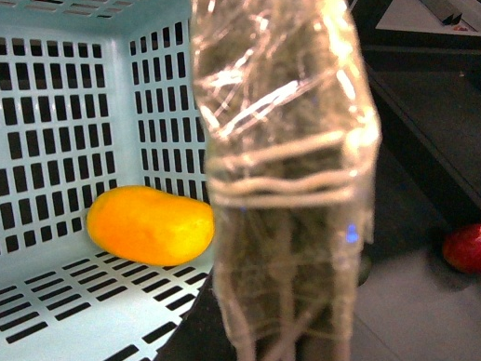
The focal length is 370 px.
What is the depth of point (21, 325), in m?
0.24
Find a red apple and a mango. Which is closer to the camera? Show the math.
Red apple: pixel (473, 247), depth ~ 64.2 cm
Mango: pixel (149, 223), depth ~ 28.4 cm
Comparison: 28.4 < 64.2
Answer: mango
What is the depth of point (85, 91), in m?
0.32
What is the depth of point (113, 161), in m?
0.34
